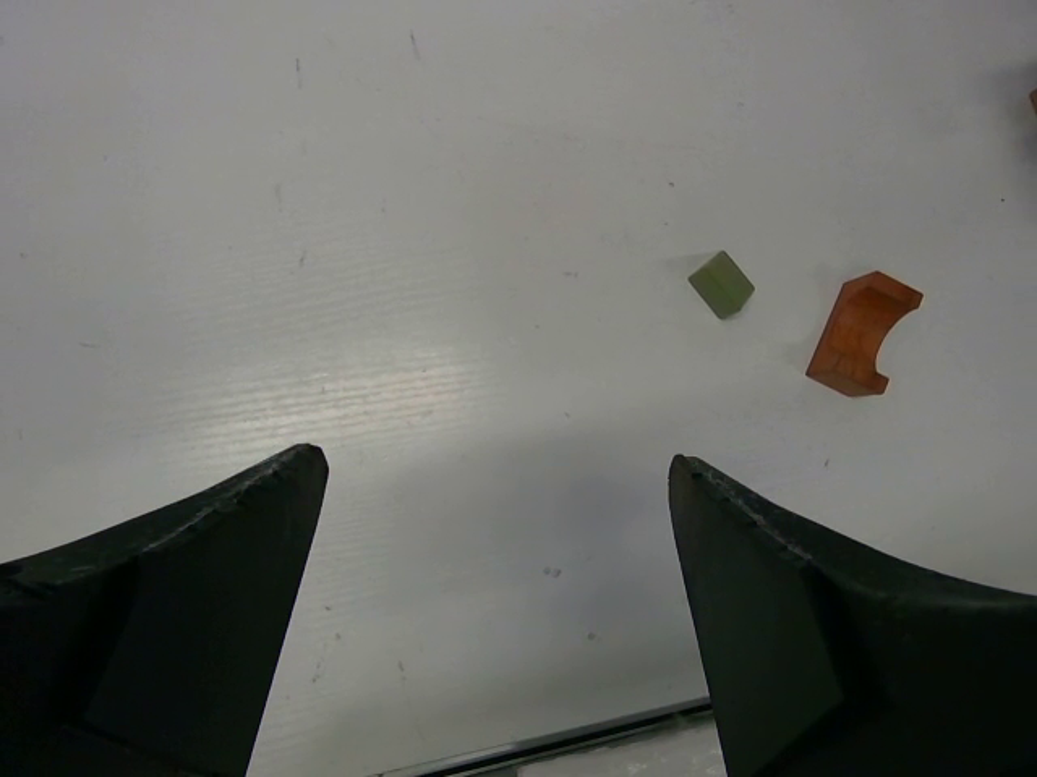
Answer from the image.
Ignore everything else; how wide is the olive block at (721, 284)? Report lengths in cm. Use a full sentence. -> Side to side, the width of the olive block at (721, 284) is about 3.3 cm.
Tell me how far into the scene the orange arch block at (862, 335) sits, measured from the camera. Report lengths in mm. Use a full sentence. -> The orange arch block at (862, 335) sits 349 mm from the camera.
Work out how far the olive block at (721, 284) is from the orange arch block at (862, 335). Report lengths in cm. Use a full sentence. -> The distance of the olive block at (721, 284) from the orange arch block at (862, 335) is about 8.3 cm.
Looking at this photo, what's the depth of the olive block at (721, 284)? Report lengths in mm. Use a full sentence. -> Looking through the camera, the olive block at (721, 284) is about 348 mm away.
